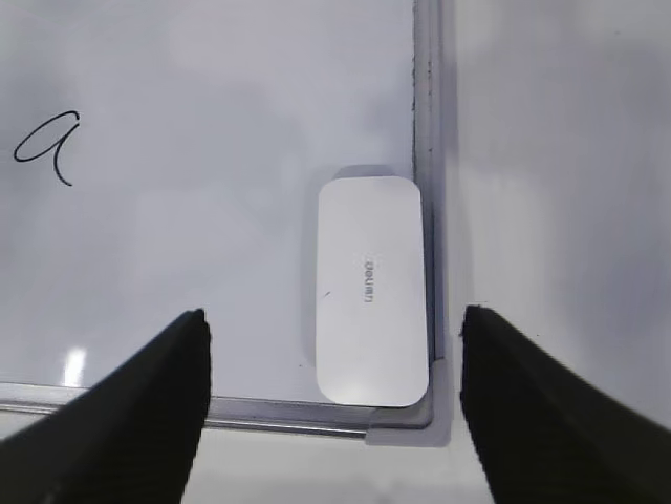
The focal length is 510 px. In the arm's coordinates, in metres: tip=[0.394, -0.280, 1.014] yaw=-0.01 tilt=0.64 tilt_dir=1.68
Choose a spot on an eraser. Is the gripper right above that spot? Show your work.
Eraser: at (372, 287)
Going straight down, the gripper lands at: (354, 342)
Offset right in the picture ≈ 0.011 m
Offset up in the picture ≈ 0.030 m
Picture right, in the arm's axes = (cos(yaw), sin(yaw)) = (cos(-0.01), sin(-0.01)) = (1.000, -0.010)
Picture up, in the arm's axes = (-sin(yaw), cos(yaw)) = (0.010, 1.000)
Move = offset right · picture right + offset up · picture up = 0.011 · (1.000, -0.010) + 0.030 · (0.010, 1.000) = (0.011, 0.030) m
Target = tip + move = (0.394, -0.280) + (0.011, 0.030) = (0.405, -0.250) m
Distance to move = √(0.011² + 0.030²) = 0.032 m
Lined up (within 0.02 m)? 0.032 ≥ 0.02, so no
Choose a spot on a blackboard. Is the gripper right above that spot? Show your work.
Blackboard: at (209, 125)
Going straight down, the gripper lands at: (354, 342)
Offset right in the picture ≈ -0.102 m
Offset up in the picture ≈ 0.151 m
Picture right, in the arm's axes = (cos(yaw), sin(yaw)) = (cos(-0.01), sin(-0.01)) = (1.000, -0.010)
Picture up, in the arm's axes = (-sin(yaw), cos(yaw)) = (0.010, 1.000)
Move = offset right · picture right + offset up · picture up = -0.102 · (1.000, -0.010) + 0.151 · (0.010, 1.000) = (-0.100, 0.152) m
Target = tip + move = (0.394, -0.280) + (-0.100, 0.152) = (0.294, -0.128) m
Distance to move = √((-0.100)² + 0.152²) = 0.182 m
Lined up (within 0.02 m)? 0.182 ≥ 0.02, so no
